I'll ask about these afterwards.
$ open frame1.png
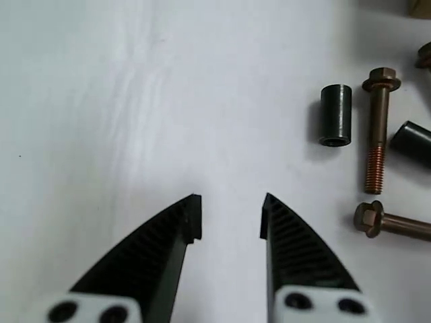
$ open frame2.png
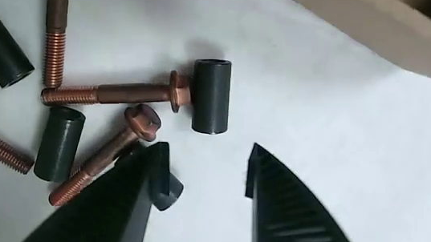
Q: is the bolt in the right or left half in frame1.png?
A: right
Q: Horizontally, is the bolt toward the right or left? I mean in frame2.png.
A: left
